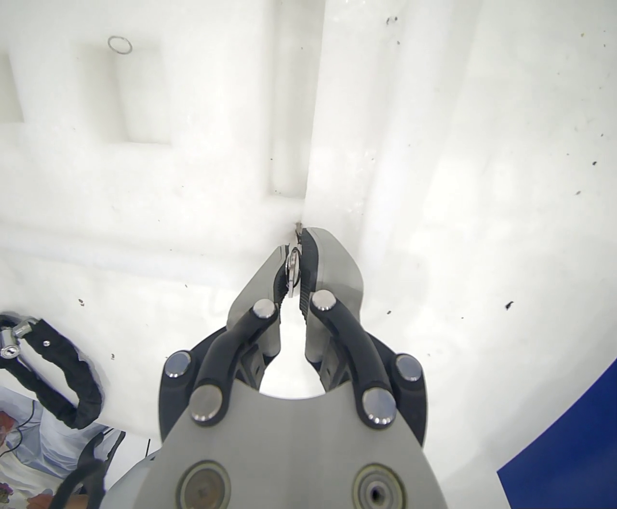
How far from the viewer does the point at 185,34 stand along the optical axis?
110 mm

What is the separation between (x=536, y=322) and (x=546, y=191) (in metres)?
0.11

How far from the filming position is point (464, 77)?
4.57 inches

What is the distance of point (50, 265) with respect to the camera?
8.51 inches

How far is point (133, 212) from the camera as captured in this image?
0.515 ft

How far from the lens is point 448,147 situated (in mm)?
132

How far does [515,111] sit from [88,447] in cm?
98.9

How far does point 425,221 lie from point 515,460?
0.45m

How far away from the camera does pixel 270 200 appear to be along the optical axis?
5.82 inches

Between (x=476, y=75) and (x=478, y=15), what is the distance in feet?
0.09

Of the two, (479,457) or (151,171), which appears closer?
(151,171)

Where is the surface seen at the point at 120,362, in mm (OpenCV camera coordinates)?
(-221, 146, 270)

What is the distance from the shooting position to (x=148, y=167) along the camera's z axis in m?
0.14

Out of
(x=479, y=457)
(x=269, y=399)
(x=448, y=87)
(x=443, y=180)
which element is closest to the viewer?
(x=269, y=399)

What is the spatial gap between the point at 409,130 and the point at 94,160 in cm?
19.8

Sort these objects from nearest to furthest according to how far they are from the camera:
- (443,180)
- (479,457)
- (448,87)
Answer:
(448,87) < (443,180) < (479,457)

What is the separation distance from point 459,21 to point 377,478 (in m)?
0.19

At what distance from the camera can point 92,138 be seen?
5.47 inches

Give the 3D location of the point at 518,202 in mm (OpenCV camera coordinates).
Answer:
(142, -27, 140)

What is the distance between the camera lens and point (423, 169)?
139 mm

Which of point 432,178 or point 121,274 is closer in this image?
point 432,178

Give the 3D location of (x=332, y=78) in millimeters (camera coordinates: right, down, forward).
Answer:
(16, -85, 115)

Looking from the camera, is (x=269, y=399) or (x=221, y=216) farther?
(x=221, y=216)
